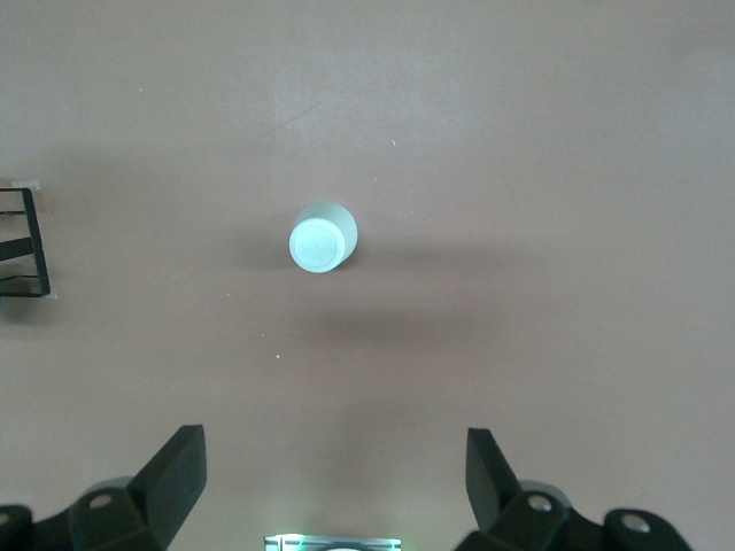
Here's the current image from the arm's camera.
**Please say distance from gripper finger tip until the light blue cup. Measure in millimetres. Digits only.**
296

